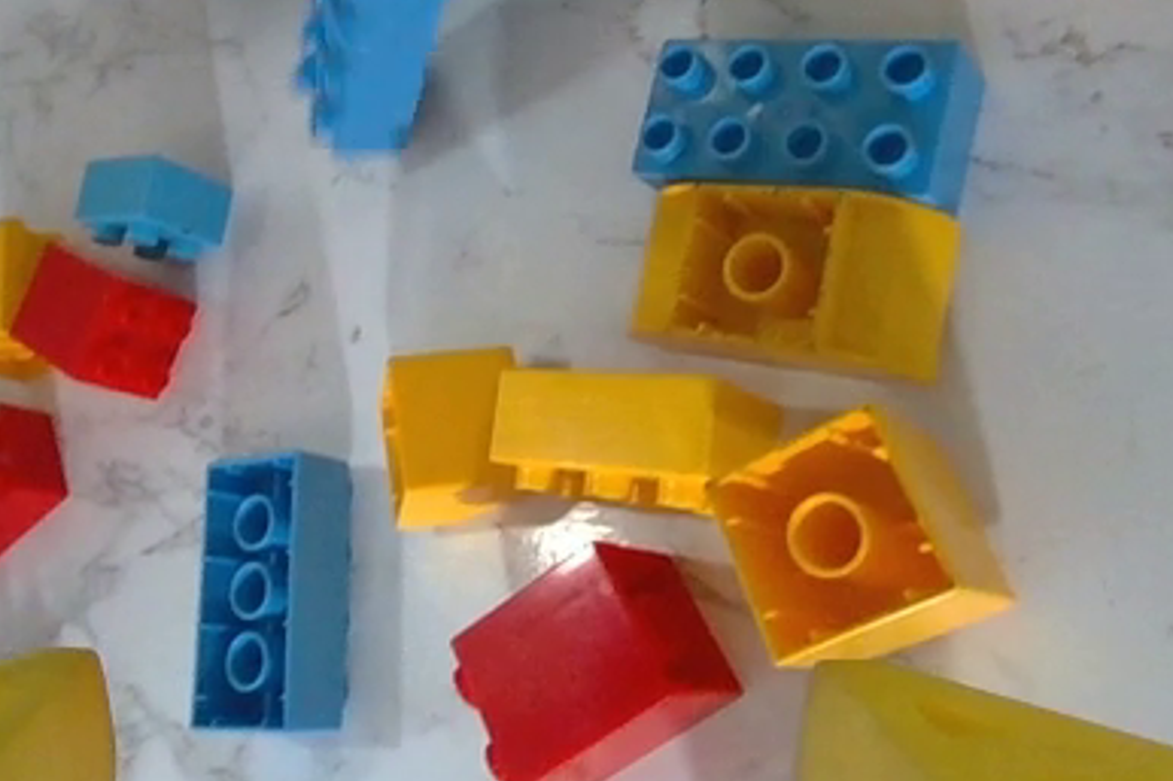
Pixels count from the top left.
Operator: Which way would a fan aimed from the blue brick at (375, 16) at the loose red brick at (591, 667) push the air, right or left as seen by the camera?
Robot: Right.
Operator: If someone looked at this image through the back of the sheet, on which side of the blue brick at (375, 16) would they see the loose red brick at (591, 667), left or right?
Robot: Left.
